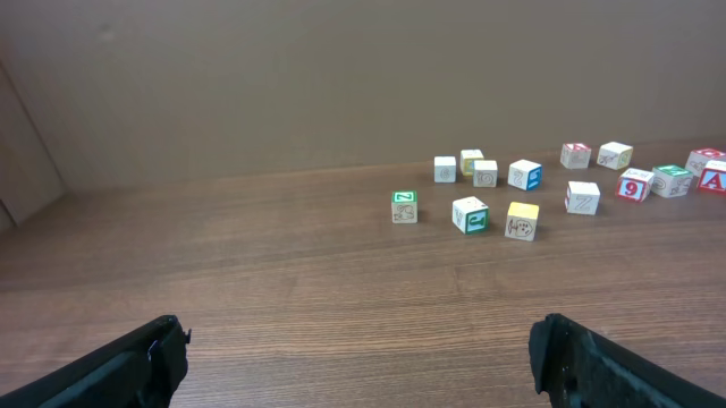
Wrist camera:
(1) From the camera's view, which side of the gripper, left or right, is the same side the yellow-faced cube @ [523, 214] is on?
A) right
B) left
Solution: A
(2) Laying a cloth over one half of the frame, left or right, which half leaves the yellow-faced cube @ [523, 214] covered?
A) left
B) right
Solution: B
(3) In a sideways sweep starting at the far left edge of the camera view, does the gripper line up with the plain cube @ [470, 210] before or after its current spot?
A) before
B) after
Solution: B
